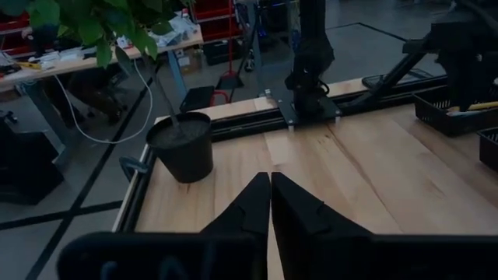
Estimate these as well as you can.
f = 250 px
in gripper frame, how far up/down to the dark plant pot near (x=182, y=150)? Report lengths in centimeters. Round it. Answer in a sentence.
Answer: You'd move 10 centimetres down.
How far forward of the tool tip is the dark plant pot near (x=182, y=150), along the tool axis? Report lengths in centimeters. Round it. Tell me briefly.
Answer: 30 centimetres along the approach axis.
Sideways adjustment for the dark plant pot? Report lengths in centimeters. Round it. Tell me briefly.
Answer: Roughly 13 centimetres left.
